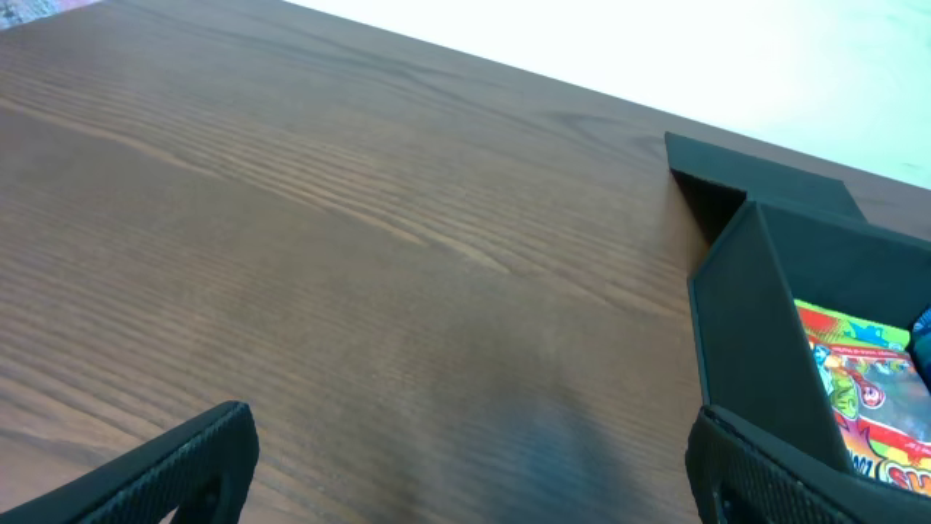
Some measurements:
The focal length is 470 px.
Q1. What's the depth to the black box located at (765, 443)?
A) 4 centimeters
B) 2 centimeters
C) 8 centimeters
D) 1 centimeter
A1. C

